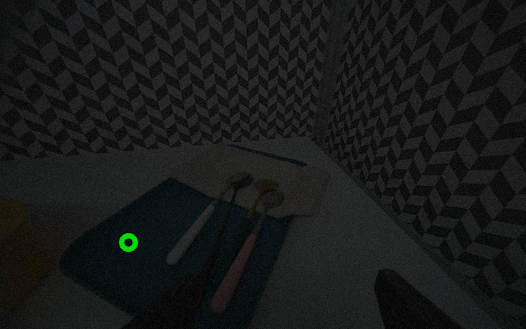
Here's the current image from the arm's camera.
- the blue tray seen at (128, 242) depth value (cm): 23.2
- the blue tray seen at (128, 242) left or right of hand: left
